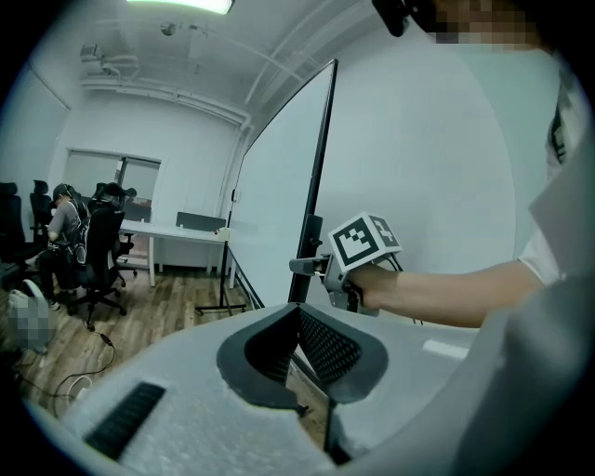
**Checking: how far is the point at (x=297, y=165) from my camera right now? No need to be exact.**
The depth is 34 cm.

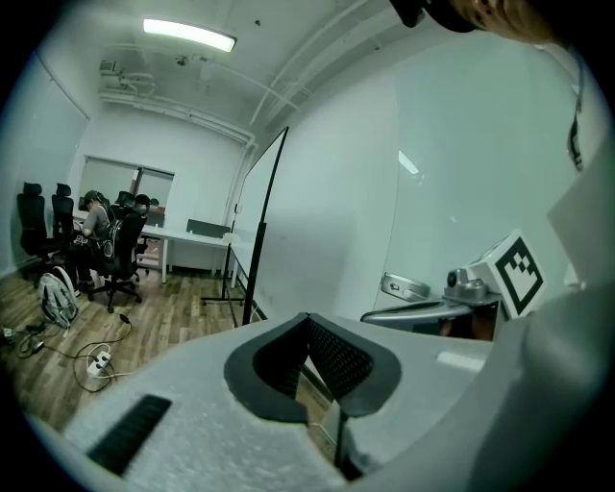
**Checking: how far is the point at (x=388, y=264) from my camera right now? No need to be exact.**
The depth is 56 cm.

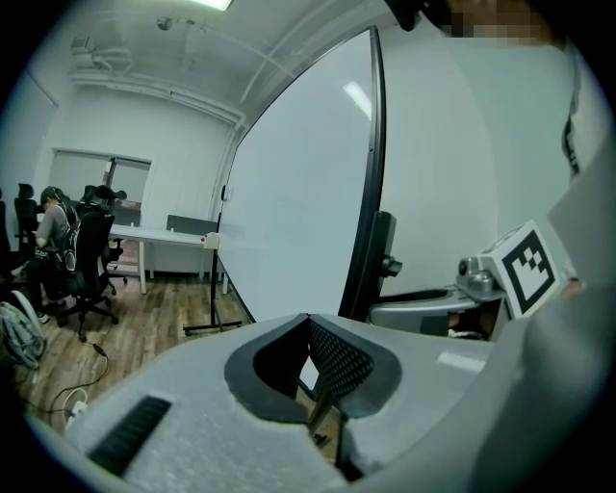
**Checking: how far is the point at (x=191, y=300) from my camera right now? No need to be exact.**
The depth is 151 cm.

